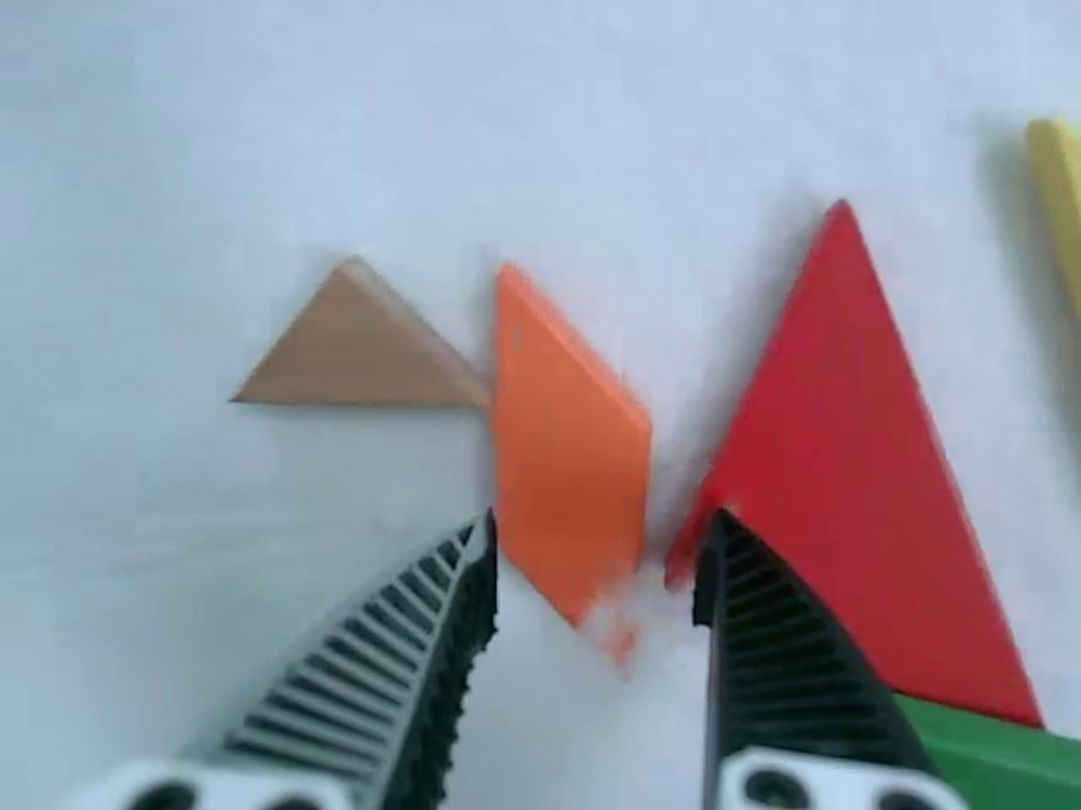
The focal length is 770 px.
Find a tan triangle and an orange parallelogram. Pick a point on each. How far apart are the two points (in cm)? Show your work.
Tan triangle: at (355, 348), depth ≈ 13.9 cm
Orange parallelogram: at (568, 448), depth ≈ 13.4 cm
Offset in the image plane ≈ 4.2 cm
Depth offset = 13.9 − 13.4 = 0.5 cm
Straight-line distance = √(offset in the image plane² + depth offset²) = √(4.2² + 0.5²) = 4.2 cm
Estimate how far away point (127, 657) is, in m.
0.171
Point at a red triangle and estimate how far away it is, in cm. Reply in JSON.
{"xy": [862, 490], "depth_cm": 12.8}
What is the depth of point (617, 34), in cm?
12.0
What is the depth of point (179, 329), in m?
0.147
